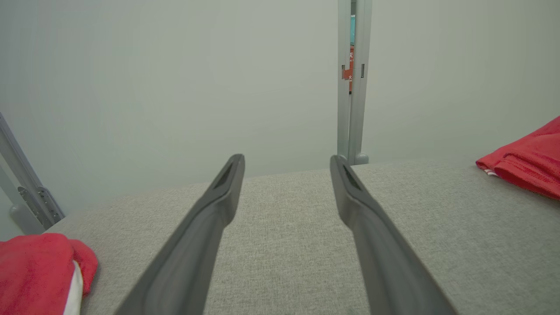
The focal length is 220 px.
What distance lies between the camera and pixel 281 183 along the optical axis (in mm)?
324

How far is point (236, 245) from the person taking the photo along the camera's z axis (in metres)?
0.218

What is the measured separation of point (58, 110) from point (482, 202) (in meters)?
0.927

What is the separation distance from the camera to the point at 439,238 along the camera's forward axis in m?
0.199

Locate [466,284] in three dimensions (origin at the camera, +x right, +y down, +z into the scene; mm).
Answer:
(143, 102, 157)

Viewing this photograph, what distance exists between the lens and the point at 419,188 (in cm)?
27.4

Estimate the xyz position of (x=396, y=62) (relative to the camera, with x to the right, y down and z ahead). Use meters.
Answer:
(0.306, -0.237, 0.557)

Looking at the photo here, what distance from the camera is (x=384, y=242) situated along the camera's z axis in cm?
6.4

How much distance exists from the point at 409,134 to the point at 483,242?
0.518 metres

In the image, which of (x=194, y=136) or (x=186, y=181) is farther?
(x=186, y=181)

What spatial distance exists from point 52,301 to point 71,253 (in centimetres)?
4.3

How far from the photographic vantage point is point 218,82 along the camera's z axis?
56.0cm

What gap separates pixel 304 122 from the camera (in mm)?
616

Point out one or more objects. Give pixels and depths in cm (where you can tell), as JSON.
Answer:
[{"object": "garment", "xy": [529, 161]}, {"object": "grey post", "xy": [357, 87], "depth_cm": 58.3}]

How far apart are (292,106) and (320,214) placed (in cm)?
40.0

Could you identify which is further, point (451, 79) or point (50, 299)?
point (451, 79)

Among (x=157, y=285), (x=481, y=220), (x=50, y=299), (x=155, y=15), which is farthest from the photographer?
(x=155, y=15)

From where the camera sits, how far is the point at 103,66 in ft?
1.740
